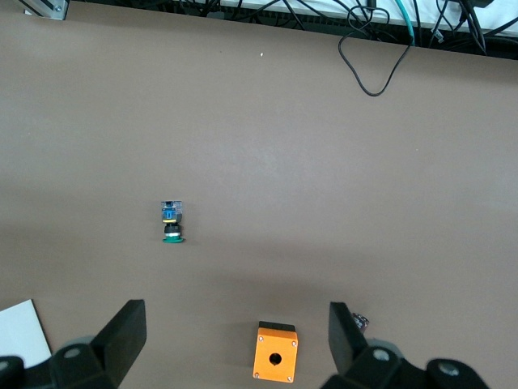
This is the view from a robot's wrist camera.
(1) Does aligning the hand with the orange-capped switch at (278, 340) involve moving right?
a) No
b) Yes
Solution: b) Yes
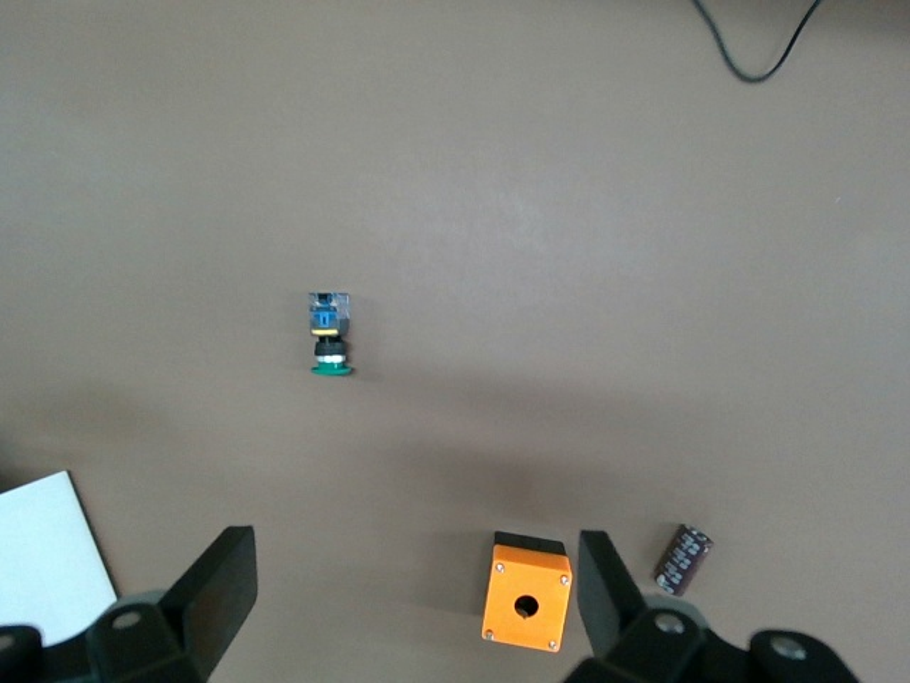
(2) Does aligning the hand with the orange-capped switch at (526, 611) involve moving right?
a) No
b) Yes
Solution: b) Yes
